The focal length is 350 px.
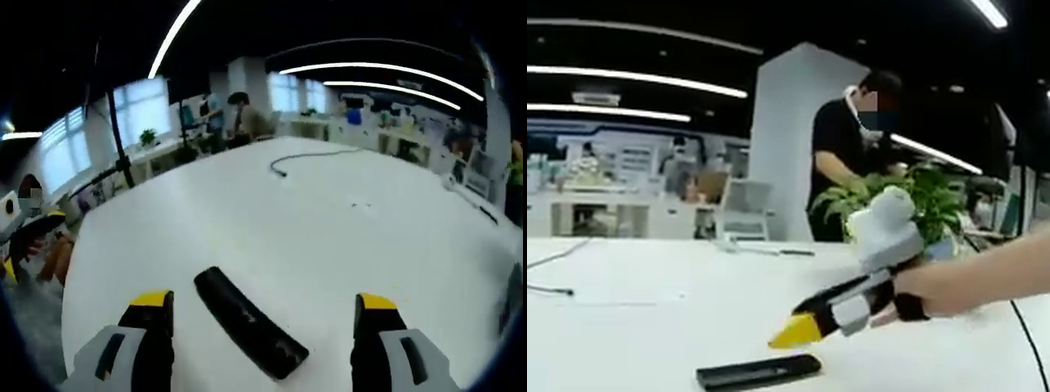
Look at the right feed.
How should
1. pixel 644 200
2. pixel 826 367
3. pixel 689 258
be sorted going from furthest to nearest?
pixel 644 200, pixel 689 258, pixel 826 367

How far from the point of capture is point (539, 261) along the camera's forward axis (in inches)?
25.99

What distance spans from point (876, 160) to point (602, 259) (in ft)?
4.33

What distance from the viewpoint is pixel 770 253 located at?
1109 mm

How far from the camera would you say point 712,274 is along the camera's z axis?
781 millimetres

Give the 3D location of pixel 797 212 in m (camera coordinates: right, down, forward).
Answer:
(0.075, 0.142, 3.160)

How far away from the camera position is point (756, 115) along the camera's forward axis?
157.98 inches

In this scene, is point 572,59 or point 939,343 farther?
point 572,59

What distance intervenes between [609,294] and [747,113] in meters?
5.21

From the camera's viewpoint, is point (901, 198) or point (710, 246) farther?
point (710, 246)

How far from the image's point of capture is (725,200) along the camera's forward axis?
2812 mm

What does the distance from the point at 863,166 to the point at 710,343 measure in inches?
51.75

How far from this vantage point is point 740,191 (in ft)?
9.42

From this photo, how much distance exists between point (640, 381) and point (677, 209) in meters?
2.51

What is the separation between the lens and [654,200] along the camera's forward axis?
2622 mm

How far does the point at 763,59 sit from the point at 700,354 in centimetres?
421.4

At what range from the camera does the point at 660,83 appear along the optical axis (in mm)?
4993

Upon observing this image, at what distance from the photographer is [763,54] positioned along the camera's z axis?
12.757ft

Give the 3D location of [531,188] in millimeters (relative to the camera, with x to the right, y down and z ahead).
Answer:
(-2263, -137, 2518)

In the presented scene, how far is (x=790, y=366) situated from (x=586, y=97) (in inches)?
209.16

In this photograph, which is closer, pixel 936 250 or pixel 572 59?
pixel 936 250

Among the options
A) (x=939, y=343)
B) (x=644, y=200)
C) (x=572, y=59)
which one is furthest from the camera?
(x=572, y=59)

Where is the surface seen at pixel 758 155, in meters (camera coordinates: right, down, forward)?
(-0.321, -0.448, 3.850)
